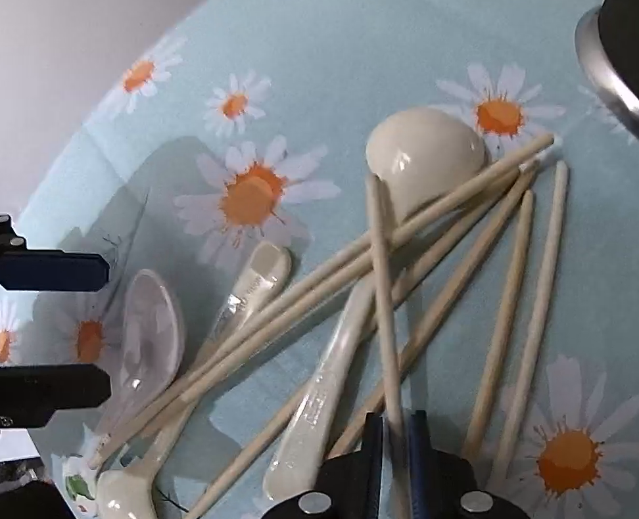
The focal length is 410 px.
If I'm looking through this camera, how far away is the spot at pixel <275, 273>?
about 14.8 cm

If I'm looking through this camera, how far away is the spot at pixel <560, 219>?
about 12.5 cm

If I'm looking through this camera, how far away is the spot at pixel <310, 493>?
about 7.6 cm

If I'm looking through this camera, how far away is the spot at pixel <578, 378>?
about 11.1 cm

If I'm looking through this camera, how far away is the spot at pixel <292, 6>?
about 19.4 cm

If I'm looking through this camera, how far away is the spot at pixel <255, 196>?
about 16.3 cm

